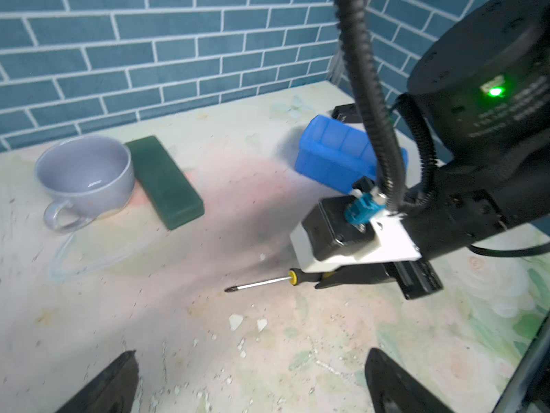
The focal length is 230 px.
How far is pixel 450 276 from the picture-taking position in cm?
41.4

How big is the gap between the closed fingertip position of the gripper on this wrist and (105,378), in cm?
5.1

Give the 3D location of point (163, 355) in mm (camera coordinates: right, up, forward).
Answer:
(-132, -164, 253)

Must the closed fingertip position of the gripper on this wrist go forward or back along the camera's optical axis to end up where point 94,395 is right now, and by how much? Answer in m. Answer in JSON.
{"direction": "back", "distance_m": 0.031}

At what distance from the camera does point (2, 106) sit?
0.364 m

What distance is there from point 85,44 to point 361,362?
2.122ft

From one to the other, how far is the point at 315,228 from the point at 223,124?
1.519 feet

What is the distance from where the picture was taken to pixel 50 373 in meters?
0.219

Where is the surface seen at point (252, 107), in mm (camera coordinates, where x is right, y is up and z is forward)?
(-63, 239, 608)

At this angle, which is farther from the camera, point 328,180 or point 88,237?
point 328,180

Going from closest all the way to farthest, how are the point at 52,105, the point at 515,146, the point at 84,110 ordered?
the point at 515,146
the point at 52,105
the point at 84,110

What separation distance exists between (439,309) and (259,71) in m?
0.657

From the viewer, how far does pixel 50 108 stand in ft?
1.343

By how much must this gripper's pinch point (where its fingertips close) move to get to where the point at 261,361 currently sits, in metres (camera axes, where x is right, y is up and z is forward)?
(-0.007, -0.121, 0.182)

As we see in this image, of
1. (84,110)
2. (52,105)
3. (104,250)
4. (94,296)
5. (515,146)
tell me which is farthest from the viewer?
(84,110)

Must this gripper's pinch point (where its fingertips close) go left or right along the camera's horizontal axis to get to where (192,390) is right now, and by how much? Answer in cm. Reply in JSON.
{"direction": "left", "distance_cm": 8.2}

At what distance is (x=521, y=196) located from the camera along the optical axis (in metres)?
0.155

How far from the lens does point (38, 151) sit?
1.282ft

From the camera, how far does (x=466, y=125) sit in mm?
130

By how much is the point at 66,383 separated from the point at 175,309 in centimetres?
12.6

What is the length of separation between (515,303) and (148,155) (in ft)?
2.163

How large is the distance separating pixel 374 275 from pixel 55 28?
0.570 m

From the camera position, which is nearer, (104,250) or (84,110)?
(104,250)

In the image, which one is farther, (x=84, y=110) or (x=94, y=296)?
(x=84, y=110)

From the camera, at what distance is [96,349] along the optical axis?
24.1cm

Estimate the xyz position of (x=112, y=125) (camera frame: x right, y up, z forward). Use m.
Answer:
(-0.371, 0.172, 0.497)

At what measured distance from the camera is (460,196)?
17.1 centimetres
